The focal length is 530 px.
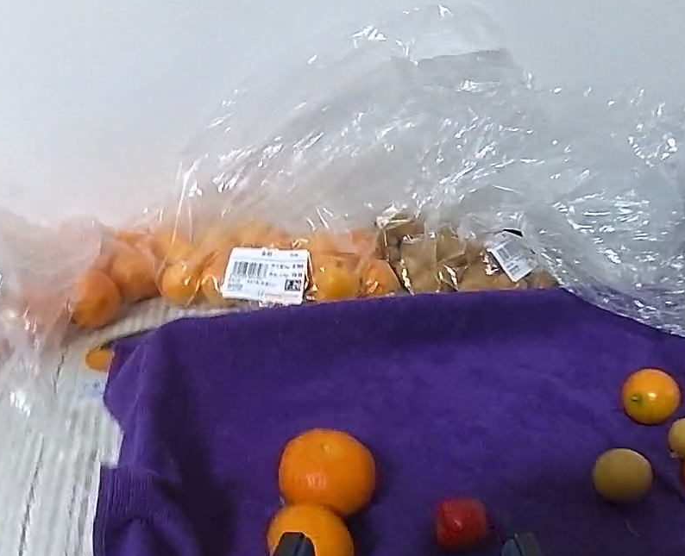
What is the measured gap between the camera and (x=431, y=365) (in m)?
0.306

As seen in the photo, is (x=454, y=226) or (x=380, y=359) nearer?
(x=380, y=359)

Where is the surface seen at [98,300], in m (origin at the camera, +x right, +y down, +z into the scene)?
(-0.169, 0.007, 0.343)

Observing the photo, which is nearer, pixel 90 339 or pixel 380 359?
pixel 380 359

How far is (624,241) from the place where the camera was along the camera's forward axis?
1.153ft

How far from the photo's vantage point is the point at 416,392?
284 millimetres

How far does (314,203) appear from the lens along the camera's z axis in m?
0.392

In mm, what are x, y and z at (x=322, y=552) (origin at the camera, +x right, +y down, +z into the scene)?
(-9, 95, 169)

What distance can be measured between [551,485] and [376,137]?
286mm

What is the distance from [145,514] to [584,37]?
0.494m

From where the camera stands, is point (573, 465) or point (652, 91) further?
point (652, 91)

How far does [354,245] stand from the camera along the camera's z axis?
1.238 ft

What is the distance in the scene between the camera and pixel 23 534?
0.641 ft

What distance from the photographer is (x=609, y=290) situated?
326 millimetres

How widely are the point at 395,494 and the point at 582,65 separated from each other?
42.1 centimetres

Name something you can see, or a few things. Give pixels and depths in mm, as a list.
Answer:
- small red fruit (461, 521): 186 mm
- purple towel (417, 401): 278 mm

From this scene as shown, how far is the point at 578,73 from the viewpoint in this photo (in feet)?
1.447

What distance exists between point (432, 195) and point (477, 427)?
19.8 cm
